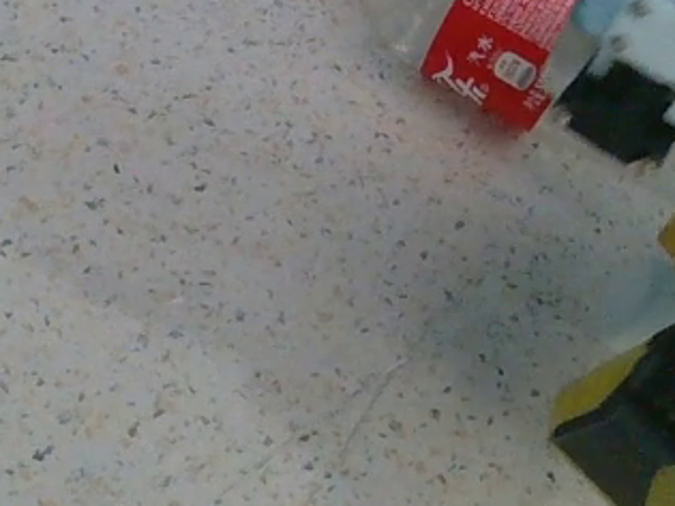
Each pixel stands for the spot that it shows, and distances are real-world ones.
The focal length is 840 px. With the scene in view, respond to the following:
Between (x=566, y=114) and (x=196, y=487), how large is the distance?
0.475 feet

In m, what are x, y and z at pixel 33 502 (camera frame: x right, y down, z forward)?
(-0.084, 0.069, 0.227)

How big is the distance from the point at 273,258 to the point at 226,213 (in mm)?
22

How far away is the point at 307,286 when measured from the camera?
0.900ft

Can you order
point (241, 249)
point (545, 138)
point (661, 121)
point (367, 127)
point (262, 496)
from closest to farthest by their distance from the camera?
point (661, 121) < point (262, 496) < point (241, 249) < point (367, 127) < point (545, 138)

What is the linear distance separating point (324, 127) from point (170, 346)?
0.10 m

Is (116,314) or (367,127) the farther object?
(367,127)

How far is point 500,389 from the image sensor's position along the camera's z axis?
280mm

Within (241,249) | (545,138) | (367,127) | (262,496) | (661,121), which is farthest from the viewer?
(545,138)

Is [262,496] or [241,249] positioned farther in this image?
[241,249]

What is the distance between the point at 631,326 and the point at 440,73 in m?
0.11

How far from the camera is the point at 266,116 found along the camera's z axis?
294mm

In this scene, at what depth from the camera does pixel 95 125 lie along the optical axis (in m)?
0.27

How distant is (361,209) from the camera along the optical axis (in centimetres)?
29.1

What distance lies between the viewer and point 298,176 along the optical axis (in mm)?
289

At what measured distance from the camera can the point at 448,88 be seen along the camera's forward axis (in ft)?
1.05

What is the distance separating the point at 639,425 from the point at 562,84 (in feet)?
0.25

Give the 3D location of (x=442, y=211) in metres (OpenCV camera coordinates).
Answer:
(0.036, -0.015, 0.299)

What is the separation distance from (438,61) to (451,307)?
0.09 meters

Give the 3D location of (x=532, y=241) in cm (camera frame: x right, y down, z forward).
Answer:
(6.8, -0.5, 30.5)

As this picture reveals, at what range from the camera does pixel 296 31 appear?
12.27 inches

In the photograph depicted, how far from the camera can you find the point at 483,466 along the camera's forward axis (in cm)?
26.9

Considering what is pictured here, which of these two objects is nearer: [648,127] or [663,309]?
[648,127]
